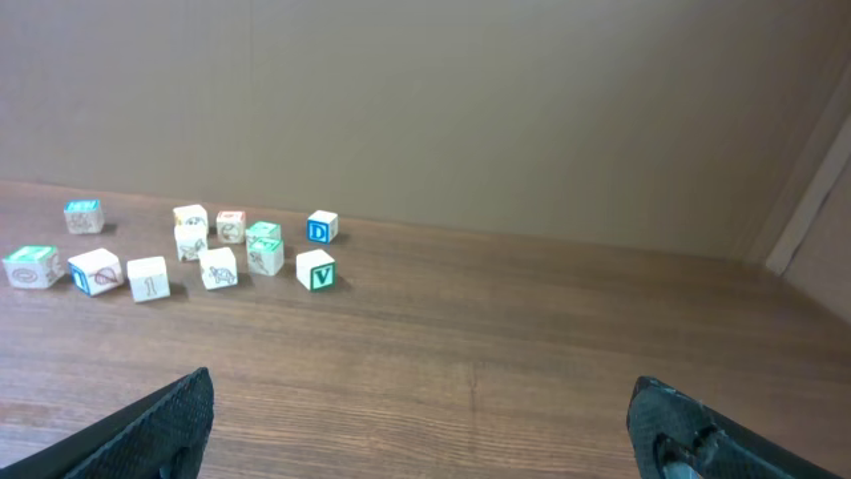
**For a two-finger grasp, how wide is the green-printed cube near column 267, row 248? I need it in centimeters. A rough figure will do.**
4 centimetres

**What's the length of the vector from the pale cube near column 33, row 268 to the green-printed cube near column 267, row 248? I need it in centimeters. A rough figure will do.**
20 centimetres

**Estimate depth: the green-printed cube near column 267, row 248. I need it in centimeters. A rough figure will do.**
45 centimetres

